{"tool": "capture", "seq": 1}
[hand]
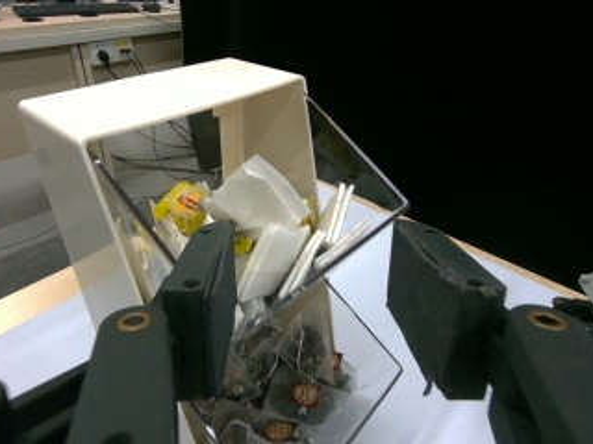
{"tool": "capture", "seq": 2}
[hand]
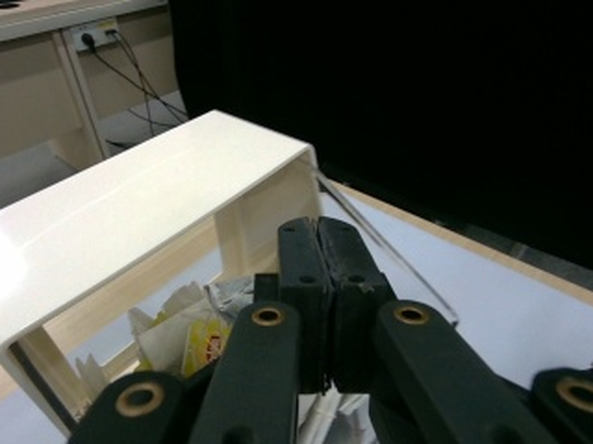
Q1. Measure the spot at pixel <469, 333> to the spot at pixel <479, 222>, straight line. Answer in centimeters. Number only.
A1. 86.5

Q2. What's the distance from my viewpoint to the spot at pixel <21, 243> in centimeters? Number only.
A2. 13.1

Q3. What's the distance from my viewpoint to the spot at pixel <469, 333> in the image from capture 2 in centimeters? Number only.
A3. 39.6

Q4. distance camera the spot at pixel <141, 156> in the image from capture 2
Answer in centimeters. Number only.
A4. 17.4

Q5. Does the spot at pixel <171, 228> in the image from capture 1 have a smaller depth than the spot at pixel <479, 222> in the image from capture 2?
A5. yes

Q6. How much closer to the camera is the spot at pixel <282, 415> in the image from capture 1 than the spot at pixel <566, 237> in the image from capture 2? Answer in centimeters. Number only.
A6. 80.1

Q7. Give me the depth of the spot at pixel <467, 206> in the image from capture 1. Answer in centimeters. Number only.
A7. 115.0

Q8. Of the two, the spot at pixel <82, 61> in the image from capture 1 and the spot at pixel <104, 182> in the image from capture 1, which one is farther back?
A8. spot at pixel <82, 61> in the image from capture 1

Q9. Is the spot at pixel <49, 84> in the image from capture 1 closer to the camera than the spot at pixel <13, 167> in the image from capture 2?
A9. yes

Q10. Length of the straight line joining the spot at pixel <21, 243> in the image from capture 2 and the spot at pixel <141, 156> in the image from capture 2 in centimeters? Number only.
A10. 6.1

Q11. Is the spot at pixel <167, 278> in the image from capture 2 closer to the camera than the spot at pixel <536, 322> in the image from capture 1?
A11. no

